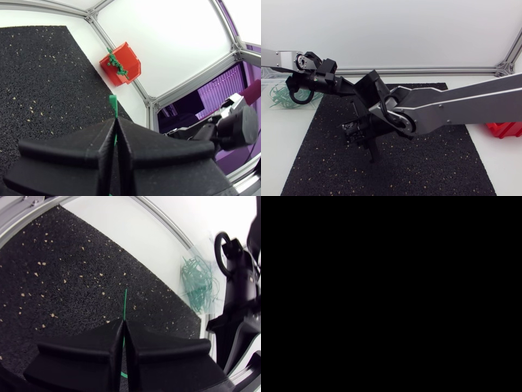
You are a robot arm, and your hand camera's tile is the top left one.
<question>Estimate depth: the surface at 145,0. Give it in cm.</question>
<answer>66.7</answer>
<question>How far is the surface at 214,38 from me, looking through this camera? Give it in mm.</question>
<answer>721</answer>
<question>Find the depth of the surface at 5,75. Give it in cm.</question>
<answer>15.8</answer>
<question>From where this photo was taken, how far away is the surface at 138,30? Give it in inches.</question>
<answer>29.7</answer>
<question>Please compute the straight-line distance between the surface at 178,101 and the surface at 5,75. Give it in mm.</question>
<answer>2045</answer>
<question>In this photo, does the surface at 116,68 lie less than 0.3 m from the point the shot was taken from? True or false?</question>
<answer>false</answer>
